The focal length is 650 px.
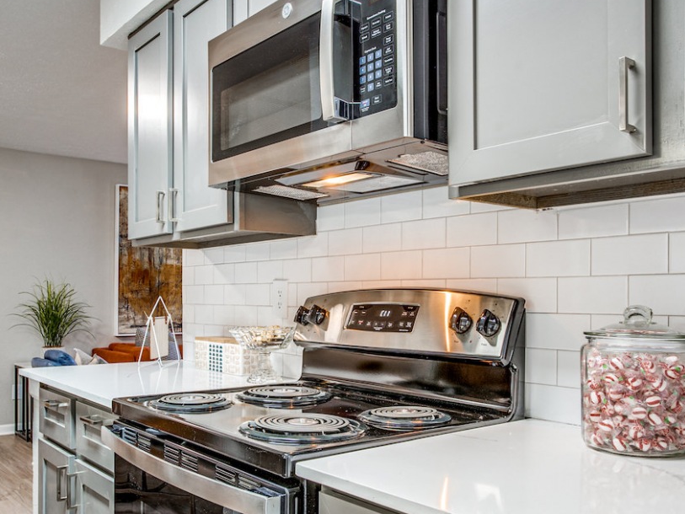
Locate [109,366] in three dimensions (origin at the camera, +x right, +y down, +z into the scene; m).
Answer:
(-1.01, 0.47, 2.73)

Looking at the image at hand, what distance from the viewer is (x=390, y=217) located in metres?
1.94

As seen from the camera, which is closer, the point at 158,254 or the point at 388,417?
the point at 388,417

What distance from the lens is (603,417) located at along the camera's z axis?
1.20m

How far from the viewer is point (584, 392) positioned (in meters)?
1.25

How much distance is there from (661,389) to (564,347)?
0.34 meters

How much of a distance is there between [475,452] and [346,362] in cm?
75

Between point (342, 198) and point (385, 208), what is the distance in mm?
189

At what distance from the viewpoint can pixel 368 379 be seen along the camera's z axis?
181 centimetres

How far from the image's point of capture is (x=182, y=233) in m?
2.31

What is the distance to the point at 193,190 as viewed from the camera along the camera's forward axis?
221 cm

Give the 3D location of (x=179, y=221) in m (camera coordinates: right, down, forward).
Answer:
(-0.58, -0.12, 2.29)

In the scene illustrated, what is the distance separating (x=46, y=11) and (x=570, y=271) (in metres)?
2.64

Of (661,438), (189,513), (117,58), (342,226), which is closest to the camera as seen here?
(661,438)

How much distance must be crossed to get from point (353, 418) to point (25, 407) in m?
4.63

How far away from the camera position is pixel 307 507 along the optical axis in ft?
3.57

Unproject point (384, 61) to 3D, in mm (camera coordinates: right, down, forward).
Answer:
(87, -409, 1399)

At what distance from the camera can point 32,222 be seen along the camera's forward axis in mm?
5546

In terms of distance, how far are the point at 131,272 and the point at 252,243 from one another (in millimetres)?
3952

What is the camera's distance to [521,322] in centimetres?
153

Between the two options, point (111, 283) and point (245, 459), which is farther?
point (111, 283)

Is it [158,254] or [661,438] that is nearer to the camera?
[661,438]

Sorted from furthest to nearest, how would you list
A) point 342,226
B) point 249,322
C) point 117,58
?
point 117,58
point 249,322
point 342,226
